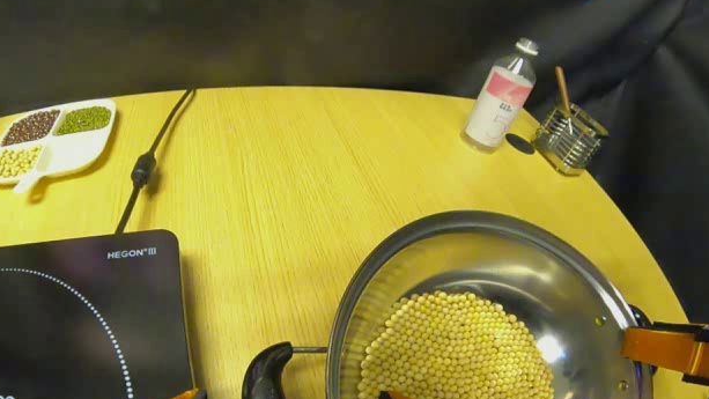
**Guess how far the spot at pixel (100, 315) is from the lens. (in centimeters) Answer in a sentence.**
In this image, the depth of the spot at pixel (100, 315) is roughly 16.3 centimetres.

**Is the spot at pixel (302, 34) at less than 80 centimetres from the camera?**
Yep

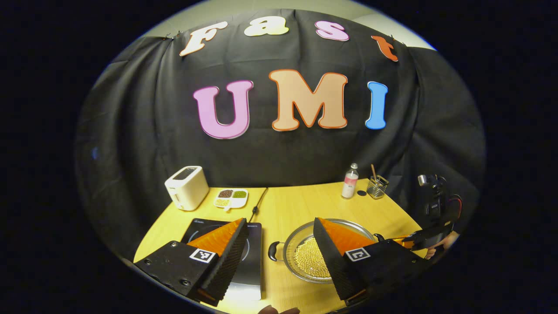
**Guess how far the spot at pixel (196, 82) is from the lens. (in centimeters) Answer in a sentence.**
In this image, the depth of the spot at pixel (196, 82) is roughly 48.7 centimetres.

**Is the spot at pixel (325, 170) at less than 90 centimetres from the camera?**
Yep

